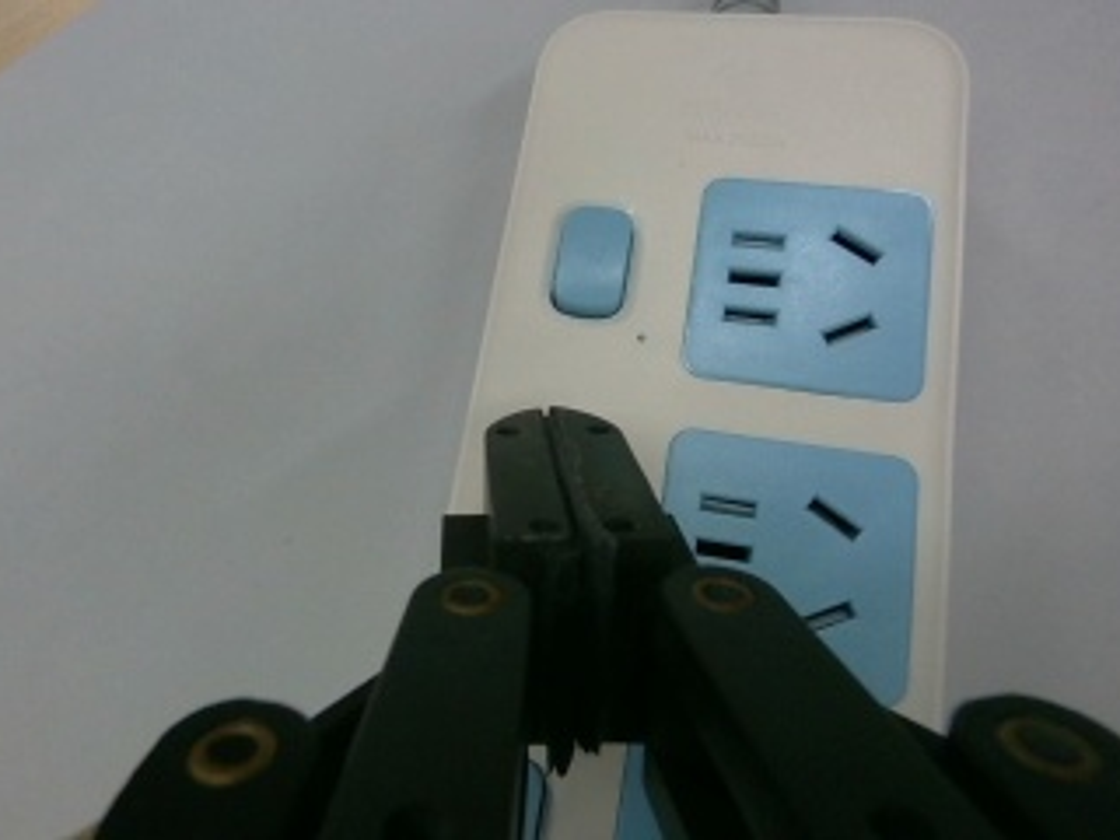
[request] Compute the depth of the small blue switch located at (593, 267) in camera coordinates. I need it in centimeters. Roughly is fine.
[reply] 12 cm from the camera.
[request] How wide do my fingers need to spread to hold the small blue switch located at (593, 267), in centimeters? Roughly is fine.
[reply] That'd be about 1 cm.
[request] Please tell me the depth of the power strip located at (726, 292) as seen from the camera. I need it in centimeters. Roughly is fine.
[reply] Around 12 cm.
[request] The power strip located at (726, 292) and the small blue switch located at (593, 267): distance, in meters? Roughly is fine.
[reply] roughly 0.02 m
